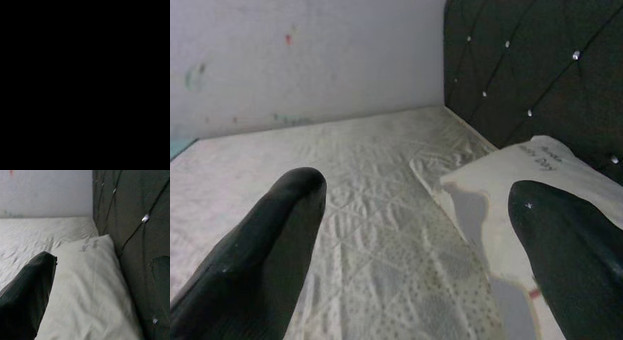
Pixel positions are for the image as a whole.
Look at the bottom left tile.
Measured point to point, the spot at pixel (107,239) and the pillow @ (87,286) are 12 inches apart.
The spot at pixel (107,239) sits 24 inches from the camera.
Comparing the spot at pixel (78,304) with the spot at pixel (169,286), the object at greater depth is the spot at pixel (78,304).
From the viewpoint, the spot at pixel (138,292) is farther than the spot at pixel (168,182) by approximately 6 inches.
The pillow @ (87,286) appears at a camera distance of 14 inches.
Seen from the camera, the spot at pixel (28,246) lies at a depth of 36 inches.
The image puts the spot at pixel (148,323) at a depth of 13 inches.
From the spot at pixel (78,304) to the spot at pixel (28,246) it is 28 inches.
